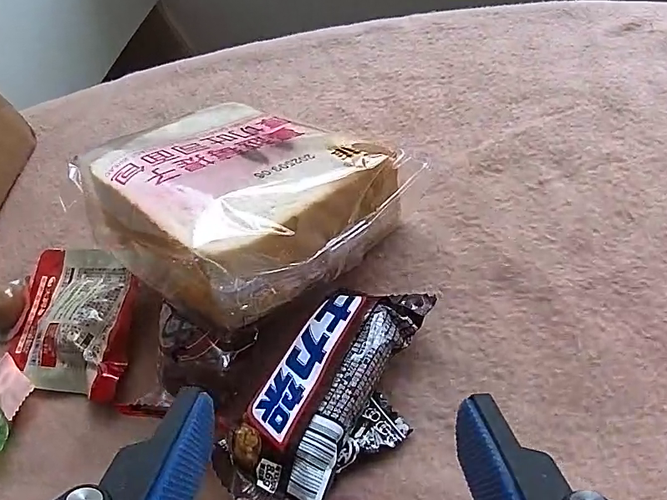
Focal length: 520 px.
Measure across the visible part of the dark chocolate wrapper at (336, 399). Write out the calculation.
True size: about 4.5 cm
Endpoints: (281, 359), (398, 444)
Size in pixels = sqrt((398 - 281)^2 + (444 - 359)^2) = 145 px
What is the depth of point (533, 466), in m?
0.08
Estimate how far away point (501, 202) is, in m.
0.18
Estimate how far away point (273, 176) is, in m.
0.16
